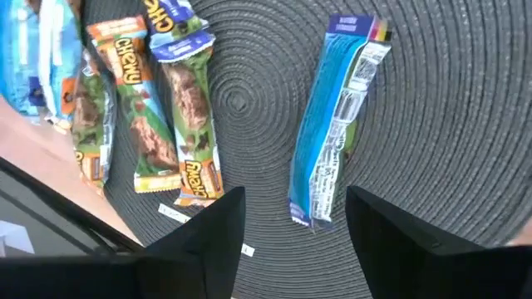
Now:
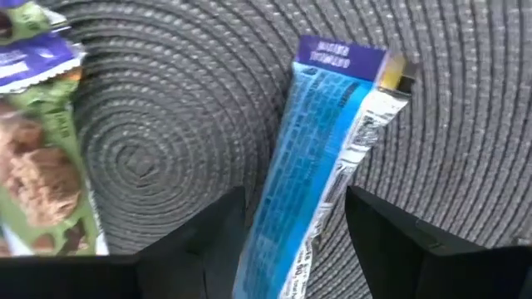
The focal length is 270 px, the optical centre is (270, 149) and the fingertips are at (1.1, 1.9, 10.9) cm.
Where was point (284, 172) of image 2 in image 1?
[314, 98]
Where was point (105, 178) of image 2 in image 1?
[219, 112]
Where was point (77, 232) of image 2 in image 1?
[205, 139]
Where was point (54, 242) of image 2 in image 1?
[194, 140]
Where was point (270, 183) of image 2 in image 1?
[307, 107]
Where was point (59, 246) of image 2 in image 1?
[196, 143]
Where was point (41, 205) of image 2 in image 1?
[191, 118]
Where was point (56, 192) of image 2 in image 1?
[197, 112]
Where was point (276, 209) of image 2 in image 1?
[311, 123]
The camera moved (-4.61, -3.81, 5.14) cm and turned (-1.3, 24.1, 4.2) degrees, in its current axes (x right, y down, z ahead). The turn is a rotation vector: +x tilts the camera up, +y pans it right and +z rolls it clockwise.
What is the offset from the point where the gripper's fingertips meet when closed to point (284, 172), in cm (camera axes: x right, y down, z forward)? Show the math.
Same point in image 1: (314, 98)
Lens distortion: small
Corrected for the turn = (314, 98) rotated by (1.3, -24.1, -4.2) degrees = (194, 91)
Shift in x = 194 - 284 = -90 px
Pixels from centre = 194 - 270 = -76 px
Depth = (focal length · move right - pixels from centre · move ahead) / shift = (270 · (-4.61) - (-76) · 5.14) / (-90) = (-1244.7 - (-390.64)) / (-90) = -854.06 / (-90) = 9.5 cm
Right of the camera = (x - centre x) · depth / focal length = (284 - 270) · 9.5 / 270 = 0.5 cm
Down from the camera = (y - centre y) · depth / focal length = (172 - 149) · 9.5 / 270 = 0.8 cm
Offset = (right, down, depth) - fingertips = (0.5, 0.8, 9.5) - (1.1, 1.9, 10.9) = (-0.6, -1.1, -1.4) cm
Would the fingertips close on that exact spot? maybe
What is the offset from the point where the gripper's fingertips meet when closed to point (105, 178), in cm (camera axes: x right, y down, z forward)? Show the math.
Same point in image 1: (219, 112)
Lens distortion: small
Corrected for the turn = (219, 112) rotated by (1.3, -24.1, -4.2) degrees = (78, 107)
Shift in y = 107 - 178 = -71 px
Pixels from centre = 107 - 149 = -42 px
Depth = (focal length · move down - pixels from centre · move ahead) / shift = (270 · (-3.81) - (-42) · 5.14) / (-71) = (-1028.7 - (-215.88)) / (-71) = -812.82 / (-71) = 11.4 cm
Right of the camera = (x - centre x) · depth / focal length = (105 - 270) · 11.4 / 270 = -7.0 cm
Down from the camera = (y - centre y) · depth / focal length = (178 - 149) · 11.4 / 270 = 1.2 cm
Offset = (right, down, depth) - fingertips = (-7.0, 1.2, 11.4) - (1.1, 1.9, 10.9) = (-8.1, -0.7, 0.5) cm
Would the fingertips close on that exact spot? no
